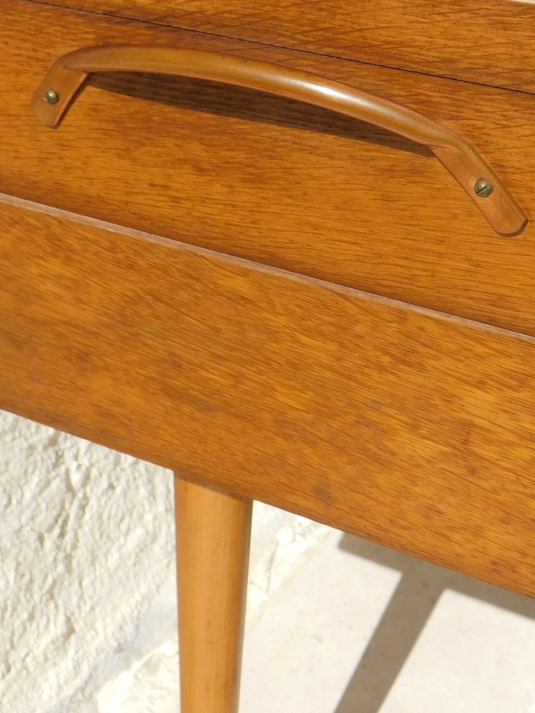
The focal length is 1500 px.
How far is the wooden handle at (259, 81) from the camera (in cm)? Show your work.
Edge pixels: (34, 96), (525, 215)
Actual size ≈ 12.8 cm
Size in the image = √((525 − 34)² + (215 − 96)²) = 505 px
Depth = focal length × actual size / size in the image = 1500 × 12.8 / 505 = 38.0 cm
